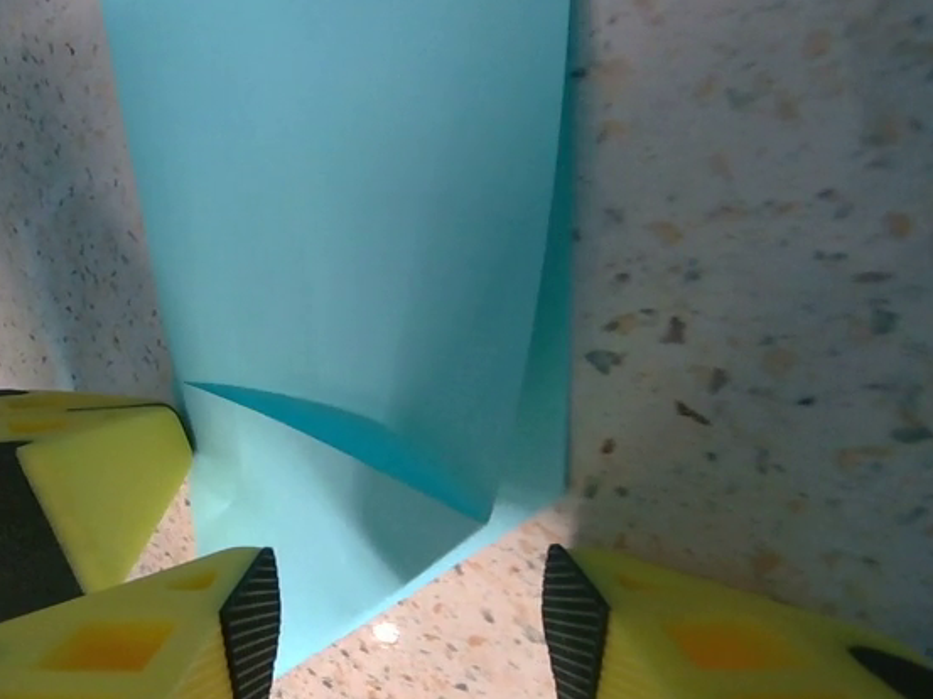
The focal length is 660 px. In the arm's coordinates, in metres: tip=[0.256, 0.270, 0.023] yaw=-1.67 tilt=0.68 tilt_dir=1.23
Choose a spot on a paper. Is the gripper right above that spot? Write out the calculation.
Paper: pixel (341, 86)
Where the gripper would land: (472, 528)
Offset right in the picture ≈ -0.024 m
Offset up in the picture ≈ 0.066 m
Picture right, in the arm's axes = (cos(yaw), sin(yaw)) = (cos(-1.67), sin(-1.67)) = (-0.099, -0.995)
Picture up, in the arm's axes = (-sin(yaw), cos(yaw)) = (0.995, -0.099)
Move = offset right × picture right + offset up × picture up = -0.024 × (-0.099, -0.995) + 0.066 × (0.995, -0.099) = (0.068, 0.017) m
Goal = tip + move = (0.256, 0.270) + (0.068, 0.017) = (0.324, 0.287) m
Length of the move = √(0.068² + 0.017²) = 0.070 m
Lined up (within 0.02 m)? 0.070 ≥ 0.02, so no
